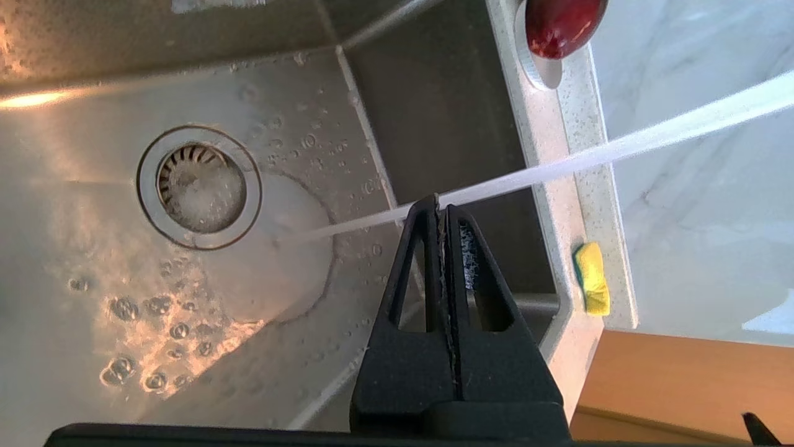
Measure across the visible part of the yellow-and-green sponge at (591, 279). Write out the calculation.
Physical size ≈ 10.1 cm
Endpoints: (584, 243), (599, 316)
Size in the image = √((599 - 584)² + (316 - 243)²) = 75 px
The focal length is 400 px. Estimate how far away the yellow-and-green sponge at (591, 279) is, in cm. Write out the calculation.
Depth = focal length × physical size / size in the image = 400 × 10.1 / 75 = 53.9 cm
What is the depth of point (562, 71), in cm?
48.6
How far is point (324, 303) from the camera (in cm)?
46.2
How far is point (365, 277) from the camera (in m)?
0.524
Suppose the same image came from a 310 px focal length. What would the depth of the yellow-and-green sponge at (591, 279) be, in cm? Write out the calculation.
Depth = focal length × physical size / size in the image = 310 × 10.1 / 75 = 41.7 cm
